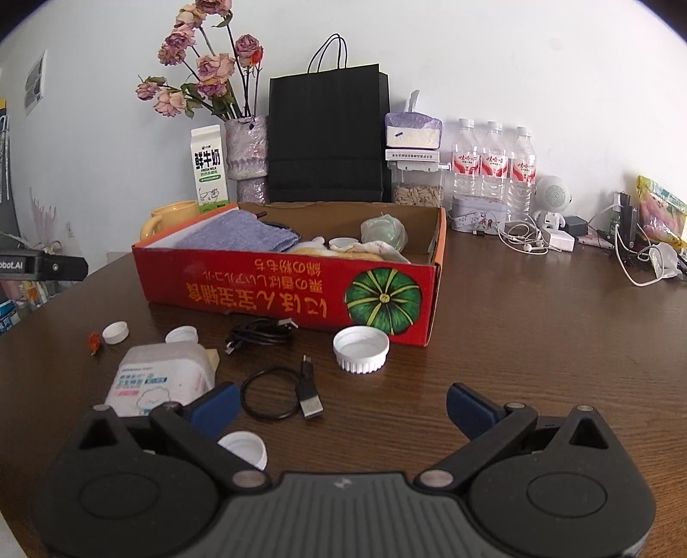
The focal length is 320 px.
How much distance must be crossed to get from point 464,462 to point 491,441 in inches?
0.48

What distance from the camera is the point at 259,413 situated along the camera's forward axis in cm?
19.4

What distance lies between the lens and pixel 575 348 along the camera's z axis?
0.786 feet

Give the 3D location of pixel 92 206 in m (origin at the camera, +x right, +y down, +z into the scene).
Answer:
(-1.134, -0.465, 1.049)

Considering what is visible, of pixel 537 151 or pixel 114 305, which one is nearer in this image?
pixel 114 305

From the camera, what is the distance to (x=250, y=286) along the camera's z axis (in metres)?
0.27

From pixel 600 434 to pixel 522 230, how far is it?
0.59m

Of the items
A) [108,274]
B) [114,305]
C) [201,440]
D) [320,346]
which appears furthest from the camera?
[108,274]

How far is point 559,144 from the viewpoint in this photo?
0.52 meters

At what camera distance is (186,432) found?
2.73 inches

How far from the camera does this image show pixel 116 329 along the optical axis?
270 mm

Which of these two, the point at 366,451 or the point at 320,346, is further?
the point at 320,346

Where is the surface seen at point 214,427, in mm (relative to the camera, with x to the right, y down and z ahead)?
(-45, 41, 99)

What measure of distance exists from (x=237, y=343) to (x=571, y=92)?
0.81 metres

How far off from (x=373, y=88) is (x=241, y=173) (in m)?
0.35

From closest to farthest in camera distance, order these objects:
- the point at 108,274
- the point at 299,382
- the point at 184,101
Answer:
1. the point at 299,382
2. the point at 108,274
3. the point at 184,101

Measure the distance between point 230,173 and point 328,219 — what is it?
36.7 cm

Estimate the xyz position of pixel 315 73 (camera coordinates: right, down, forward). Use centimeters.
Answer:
(-6.0, -49.3, 53.2)

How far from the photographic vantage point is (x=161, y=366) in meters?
0.17

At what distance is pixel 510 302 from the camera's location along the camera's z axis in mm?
318

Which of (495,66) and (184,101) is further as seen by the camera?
(184,101)

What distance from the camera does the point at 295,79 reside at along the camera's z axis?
0.55 meters

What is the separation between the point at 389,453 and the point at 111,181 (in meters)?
1.37
